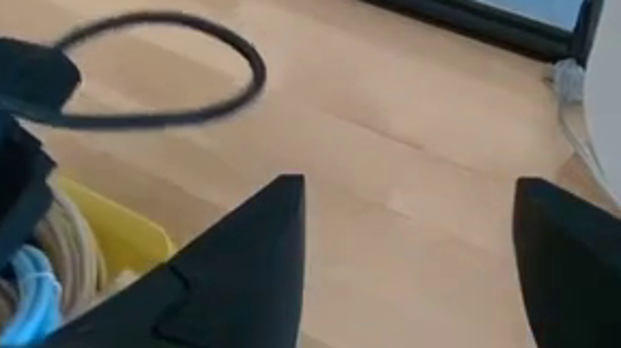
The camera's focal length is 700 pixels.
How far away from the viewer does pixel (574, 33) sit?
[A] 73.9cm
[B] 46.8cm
B
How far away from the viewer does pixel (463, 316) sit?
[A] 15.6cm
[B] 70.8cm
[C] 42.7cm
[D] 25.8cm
C
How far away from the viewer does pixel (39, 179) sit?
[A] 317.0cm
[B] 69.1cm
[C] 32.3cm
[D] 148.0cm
C
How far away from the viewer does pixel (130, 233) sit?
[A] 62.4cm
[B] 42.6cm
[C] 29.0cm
B
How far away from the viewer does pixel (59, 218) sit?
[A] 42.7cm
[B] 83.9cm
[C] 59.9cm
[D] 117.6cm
A
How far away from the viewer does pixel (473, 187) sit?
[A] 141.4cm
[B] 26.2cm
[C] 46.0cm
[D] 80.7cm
C
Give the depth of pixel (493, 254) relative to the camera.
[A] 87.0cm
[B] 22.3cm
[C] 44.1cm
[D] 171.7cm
C
